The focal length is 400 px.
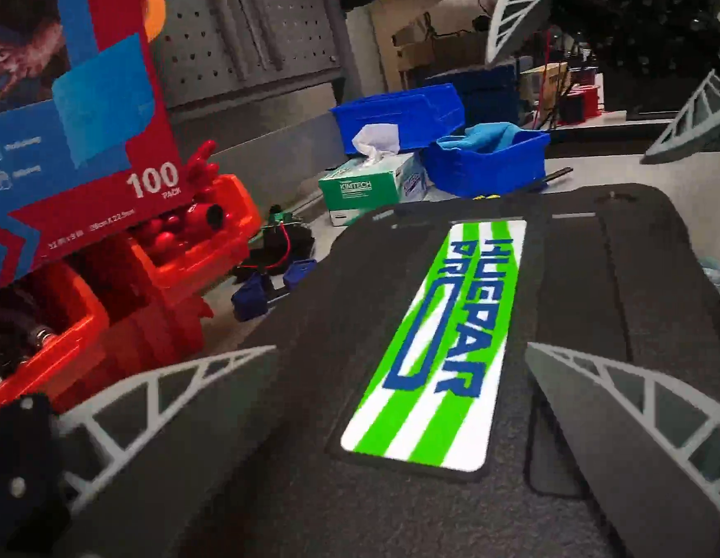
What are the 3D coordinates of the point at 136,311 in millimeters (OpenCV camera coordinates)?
(-182, 28, 325)

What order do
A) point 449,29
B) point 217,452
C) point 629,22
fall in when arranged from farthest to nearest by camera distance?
point 449,29 > point 629,22 > point 217,452

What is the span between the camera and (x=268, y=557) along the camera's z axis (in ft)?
0.304

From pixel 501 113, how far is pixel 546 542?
89.0cm

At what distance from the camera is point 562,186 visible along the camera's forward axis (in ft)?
1.718

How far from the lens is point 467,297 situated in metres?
0.166

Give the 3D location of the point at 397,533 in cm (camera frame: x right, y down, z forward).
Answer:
(0.8, 5.8, 8.9)

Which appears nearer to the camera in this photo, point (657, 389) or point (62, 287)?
point (657, 389)

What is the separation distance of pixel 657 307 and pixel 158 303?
0.997 ft

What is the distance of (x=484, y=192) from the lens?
1.741ft

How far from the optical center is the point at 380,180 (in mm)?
534

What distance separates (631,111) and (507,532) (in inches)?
36.61

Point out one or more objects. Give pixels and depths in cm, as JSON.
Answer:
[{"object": "blue bin", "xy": [485, 162], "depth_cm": 49.0}, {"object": "red bin", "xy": [18, 337], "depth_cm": 23.2}, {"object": "green-striped sticker", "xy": [436, 342], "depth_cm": 14.5}]

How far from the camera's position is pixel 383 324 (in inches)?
6.46

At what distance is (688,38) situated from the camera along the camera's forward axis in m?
0.166

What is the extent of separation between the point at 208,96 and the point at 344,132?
224mm

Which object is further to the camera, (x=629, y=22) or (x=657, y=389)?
(x=629, y=22)

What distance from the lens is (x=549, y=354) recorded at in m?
0.098
